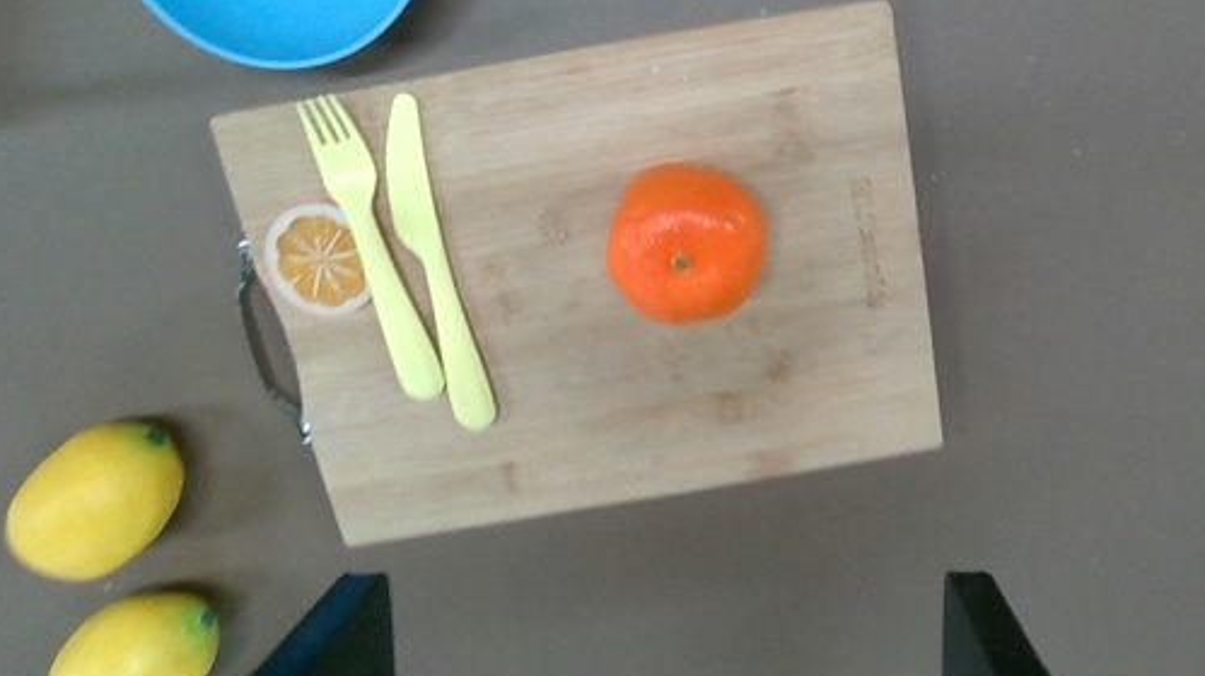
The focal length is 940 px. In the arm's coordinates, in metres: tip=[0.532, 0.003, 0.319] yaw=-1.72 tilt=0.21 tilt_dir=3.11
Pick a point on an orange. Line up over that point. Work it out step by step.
Orange: pixel (687, 235)
Where the gripper would land: (689, 212)
Error right in the image ≈ -0.002 m
Error up in the image ≈ -0.009 m
Image right, in the arm's axes = (cos(yaw), sin(yaw)) = (cos(-1.72), sin(-1.72)) = (-0.149, -0.989)
Image up, in the arm's axes = (-sin(yaw), cos(yaw)) = (0.989, -0.149)
Move = error right × image right + error up × image up = -0.002 × (-0.149, -0.989) + (-0.009) × (0.989, -0.149) = (-0.009, 0.003) m
Target = tip + move = (0.532, 0.003) + (-0.009, 0.003) = (0.523, 0.006) m
Distance to move = √((-0.009)² + 0.003²) = 0.009 m
Lined up before the move (within 0.02 m)? 0.009 < 0.02, so yes
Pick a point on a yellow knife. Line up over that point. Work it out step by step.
Yellow knife: pixel (414, 206)
Where the gripper would land: (689, 212)
Error right in the image ≈ -0.135 m
Error up in the image ≈ -0.005 m
Image right, in the arm's axes = (cos(yaw), sin(yaw)) = (cos(-1.72), sin(-1.72)) = (-0.149, -0.989)
Image up, in the arm's axes = (-sin(yaw), cos(yaw)) = (0.989, -0.149)
Move = error right × image right + error up × image up = -0.135 × (-0.149, -0.989) + (-0.005) × (0.989, -0.149) = (0.015, 0.134) m
Target = tip + move = (0.532, 0.003) + (0.015, 0.134) = (0.547, 0.137) m
Distance to move = √(0.015² + 0.134²) = 0.135 m
Lined up before the move (within 0.02 m)? 0.135 ≥ 0.02, so no
